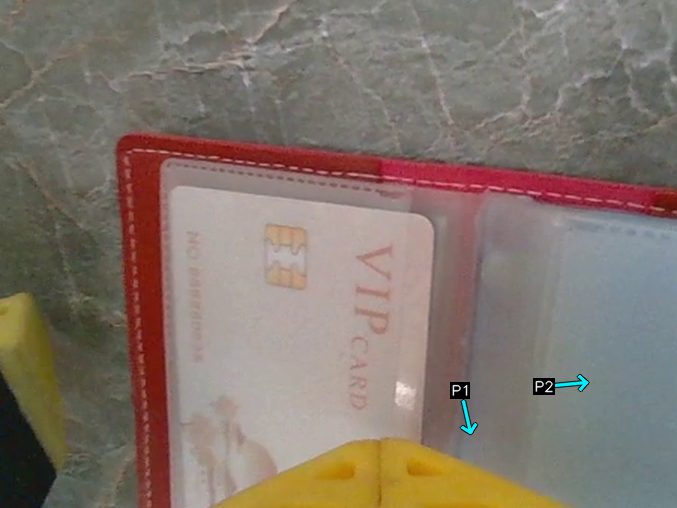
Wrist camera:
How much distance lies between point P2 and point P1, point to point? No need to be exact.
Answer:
23 mm.
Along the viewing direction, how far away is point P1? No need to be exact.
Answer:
100 mm.
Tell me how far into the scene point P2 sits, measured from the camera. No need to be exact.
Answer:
86 mm.
